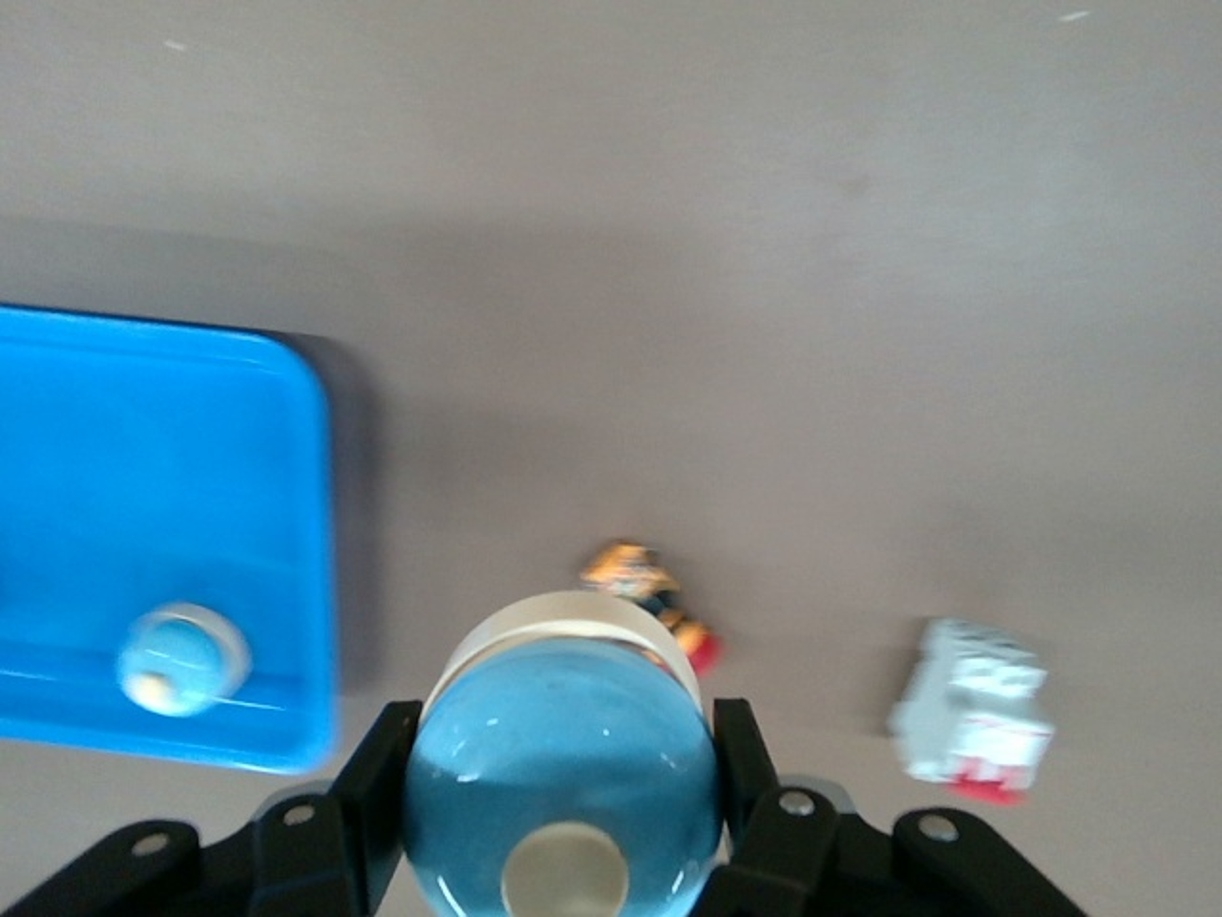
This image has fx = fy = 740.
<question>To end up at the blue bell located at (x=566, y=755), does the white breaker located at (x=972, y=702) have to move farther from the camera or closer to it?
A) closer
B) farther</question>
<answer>A</answer>
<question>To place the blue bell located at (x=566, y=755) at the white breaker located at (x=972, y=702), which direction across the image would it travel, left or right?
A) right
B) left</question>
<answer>A</answer>
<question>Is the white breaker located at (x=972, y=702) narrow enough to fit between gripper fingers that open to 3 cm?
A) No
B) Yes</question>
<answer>A</answer>
